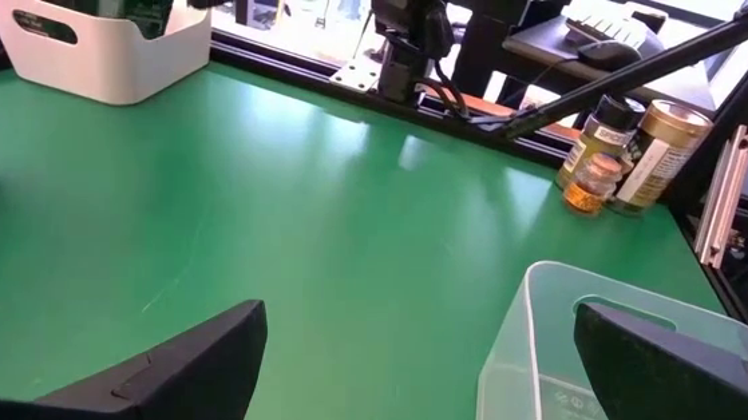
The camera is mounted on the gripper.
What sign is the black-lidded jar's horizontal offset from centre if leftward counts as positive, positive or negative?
Negative
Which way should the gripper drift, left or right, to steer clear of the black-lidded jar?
Left
